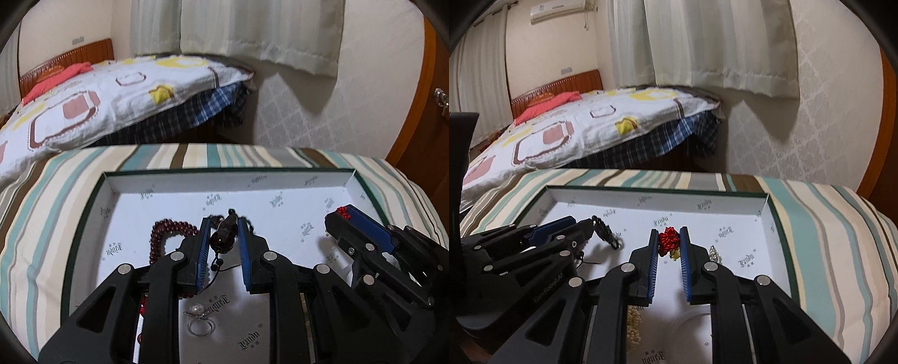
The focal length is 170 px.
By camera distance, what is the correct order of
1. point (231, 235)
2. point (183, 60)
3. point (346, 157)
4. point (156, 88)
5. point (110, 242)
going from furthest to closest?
point (183, 60) → point (156, 88) → point (346, 157) → point (110, 242) → point (231, 235)

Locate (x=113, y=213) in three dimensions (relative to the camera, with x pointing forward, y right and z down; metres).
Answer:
(0.161, -0.124, 0.036)

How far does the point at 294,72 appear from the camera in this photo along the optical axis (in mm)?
581

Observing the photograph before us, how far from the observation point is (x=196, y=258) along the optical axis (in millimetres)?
79

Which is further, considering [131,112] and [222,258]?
[131,112]

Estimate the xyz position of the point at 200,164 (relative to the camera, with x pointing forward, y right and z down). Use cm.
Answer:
(23.4, -3.2, -2.2)

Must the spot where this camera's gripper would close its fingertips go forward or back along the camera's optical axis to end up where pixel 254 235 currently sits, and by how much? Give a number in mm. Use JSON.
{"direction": "back", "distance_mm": 32}

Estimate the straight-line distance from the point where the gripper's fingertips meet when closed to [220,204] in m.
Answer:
0.054

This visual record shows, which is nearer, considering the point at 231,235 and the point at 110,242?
the point at 231,235

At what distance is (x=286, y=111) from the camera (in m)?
0.718

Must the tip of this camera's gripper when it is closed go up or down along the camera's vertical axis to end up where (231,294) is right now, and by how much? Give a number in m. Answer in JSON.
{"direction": "down", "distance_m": 0.058}

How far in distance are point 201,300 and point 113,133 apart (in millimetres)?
467

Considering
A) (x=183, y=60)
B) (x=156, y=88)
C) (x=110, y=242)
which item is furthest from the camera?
(x=183, y=60)

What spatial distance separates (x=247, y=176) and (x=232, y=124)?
76.9 cm

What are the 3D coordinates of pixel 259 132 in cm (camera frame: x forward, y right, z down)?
(88.9, 19.2, -25.8)

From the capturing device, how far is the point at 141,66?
602 millimetres

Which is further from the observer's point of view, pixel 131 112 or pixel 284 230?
pixel 131 112

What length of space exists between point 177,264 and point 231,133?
1014 mm

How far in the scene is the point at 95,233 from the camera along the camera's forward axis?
0.431 ft

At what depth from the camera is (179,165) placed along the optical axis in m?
0.222

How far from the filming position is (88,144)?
0.341m

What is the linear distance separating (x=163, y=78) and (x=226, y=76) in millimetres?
255

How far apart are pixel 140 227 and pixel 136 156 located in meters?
0.141

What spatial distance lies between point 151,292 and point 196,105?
63.9 centimetres

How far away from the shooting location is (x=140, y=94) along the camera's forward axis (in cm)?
44.1

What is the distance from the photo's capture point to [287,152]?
29.3 centimetres

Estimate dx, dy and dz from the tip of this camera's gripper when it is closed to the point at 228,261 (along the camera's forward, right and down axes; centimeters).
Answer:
(1.0, 0.4, 3.6)
